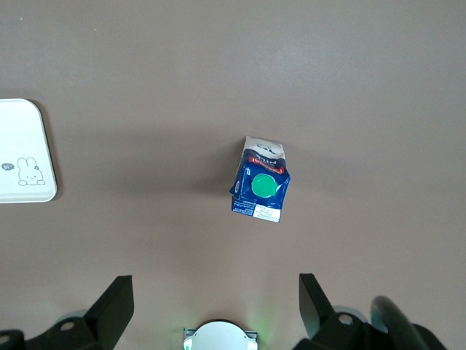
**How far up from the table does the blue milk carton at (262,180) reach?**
8.2 in

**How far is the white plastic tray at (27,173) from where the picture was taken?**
23.9 in

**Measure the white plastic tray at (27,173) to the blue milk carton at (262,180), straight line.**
21.0 in

